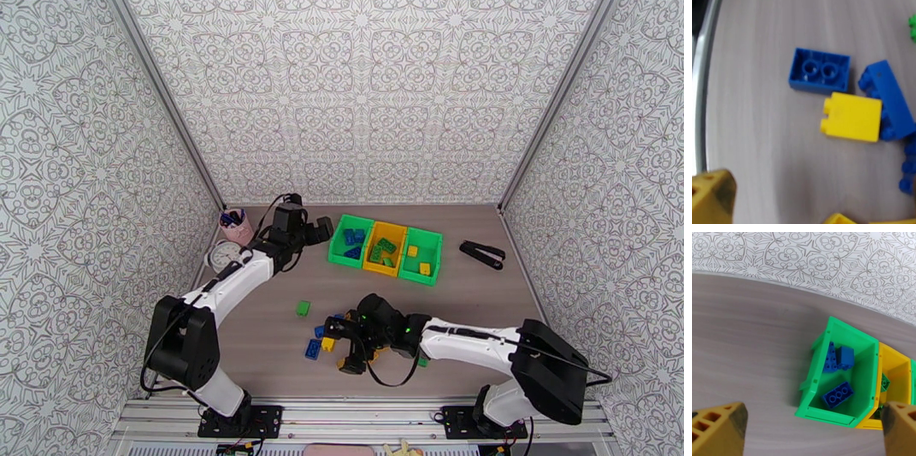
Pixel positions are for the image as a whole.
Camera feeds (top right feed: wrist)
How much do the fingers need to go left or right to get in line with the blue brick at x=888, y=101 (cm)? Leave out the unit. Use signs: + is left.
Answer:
-4.5
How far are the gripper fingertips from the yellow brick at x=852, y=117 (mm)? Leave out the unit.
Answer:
67
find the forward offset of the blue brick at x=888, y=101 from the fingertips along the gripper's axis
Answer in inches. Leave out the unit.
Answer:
2.9
